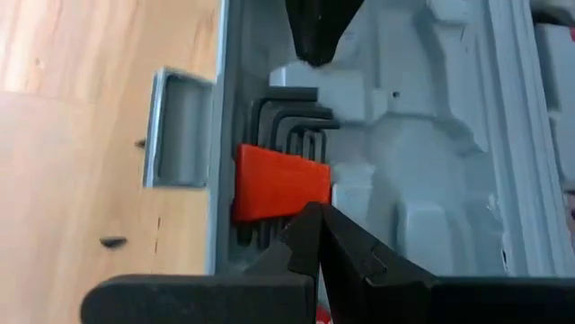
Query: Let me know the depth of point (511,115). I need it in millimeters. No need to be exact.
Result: 120 millimetres
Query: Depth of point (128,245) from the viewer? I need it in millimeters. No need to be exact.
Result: 110 millimetres
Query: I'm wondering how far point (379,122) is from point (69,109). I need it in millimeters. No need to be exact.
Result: 128 millimetres
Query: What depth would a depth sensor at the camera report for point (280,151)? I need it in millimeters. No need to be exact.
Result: 114 millimetres
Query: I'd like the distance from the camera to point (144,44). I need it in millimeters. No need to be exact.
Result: 125 millimetres
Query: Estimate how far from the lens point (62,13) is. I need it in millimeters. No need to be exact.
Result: 122 millimetres
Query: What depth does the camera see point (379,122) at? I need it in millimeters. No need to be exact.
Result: 127 millimetres
